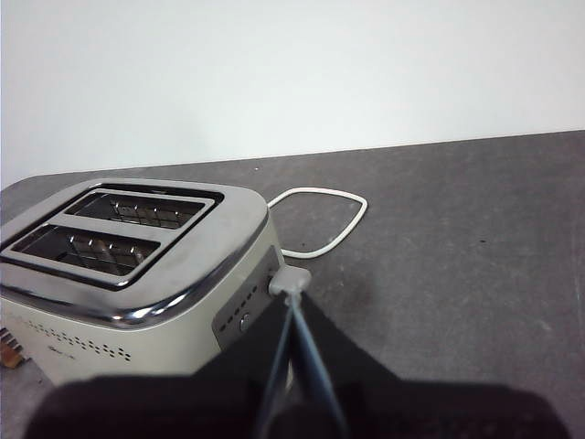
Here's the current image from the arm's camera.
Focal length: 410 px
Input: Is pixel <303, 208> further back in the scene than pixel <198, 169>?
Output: no
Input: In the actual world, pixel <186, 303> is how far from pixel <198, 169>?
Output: 638 mm
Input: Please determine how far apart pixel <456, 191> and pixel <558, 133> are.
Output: 228 mm
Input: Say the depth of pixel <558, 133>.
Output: 667 mm
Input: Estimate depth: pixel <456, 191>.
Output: 593 mm
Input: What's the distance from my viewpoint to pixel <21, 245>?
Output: 337 mm
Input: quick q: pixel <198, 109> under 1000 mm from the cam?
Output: yes
